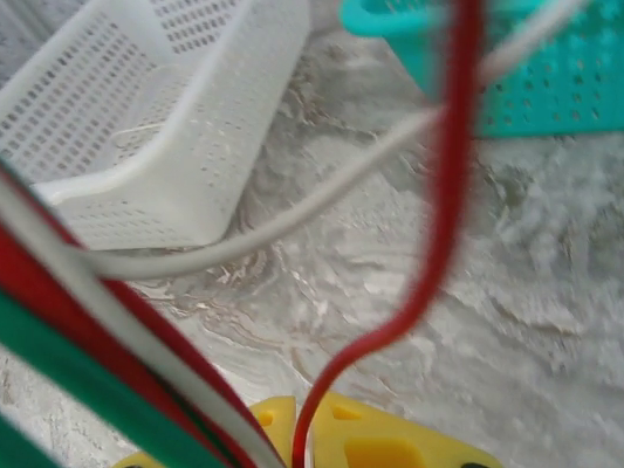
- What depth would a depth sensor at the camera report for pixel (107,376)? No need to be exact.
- 37mm
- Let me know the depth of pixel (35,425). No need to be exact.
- 282mm
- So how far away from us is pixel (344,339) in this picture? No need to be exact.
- 236mm
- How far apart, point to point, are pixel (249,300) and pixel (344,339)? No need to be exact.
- 70mm
